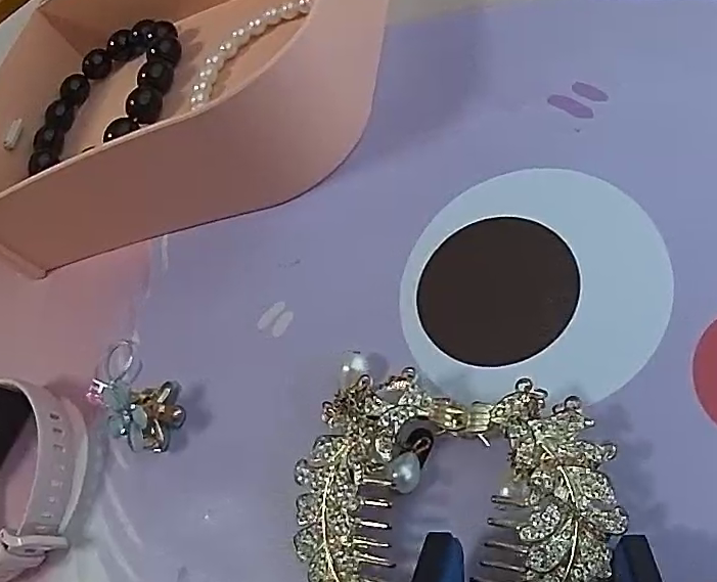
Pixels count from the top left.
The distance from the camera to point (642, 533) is 106 mm.
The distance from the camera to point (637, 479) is 120 mm.
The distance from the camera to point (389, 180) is 182 mm.
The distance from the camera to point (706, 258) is 135 mm.
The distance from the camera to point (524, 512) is 123 mm.
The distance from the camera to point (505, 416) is 131 mm.
